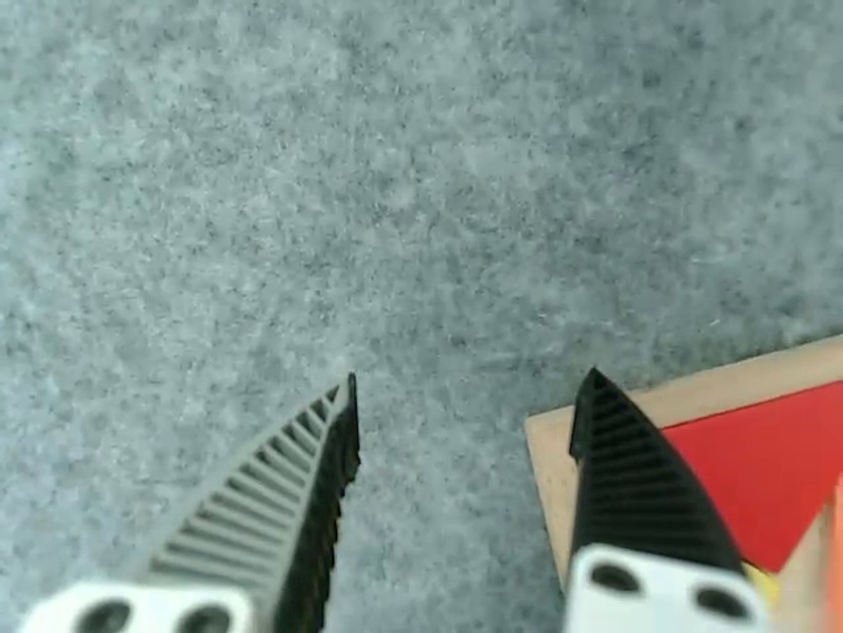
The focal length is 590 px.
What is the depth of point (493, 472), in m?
0.164
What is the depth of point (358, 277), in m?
0.156
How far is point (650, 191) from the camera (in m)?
0.162
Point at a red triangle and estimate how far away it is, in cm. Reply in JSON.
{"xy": [765, 458], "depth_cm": 15.5}
